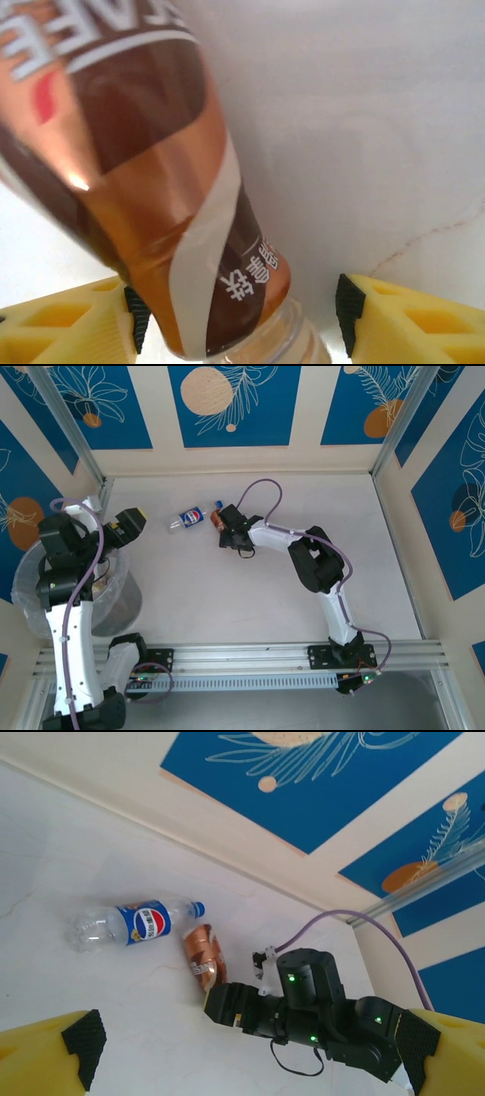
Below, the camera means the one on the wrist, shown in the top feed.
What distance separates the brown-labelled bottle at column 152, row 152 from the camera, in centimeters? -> 5.7cm
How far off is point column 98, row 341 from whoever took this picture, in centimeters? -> 6.2cm
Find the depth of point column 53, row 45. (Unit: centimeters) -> 5.2cm
